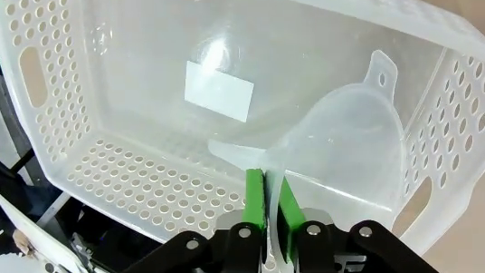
Input: need distance the white label at x=220, y=89 to the white perforated basket at x=39, y=50
Output: 13.7 cm
Input: What's the camera depth reading for the white perforated basket?
Output: 19.5 cm
Input: Looking at this picture, how long is the white label?
Output: 5.1 cm
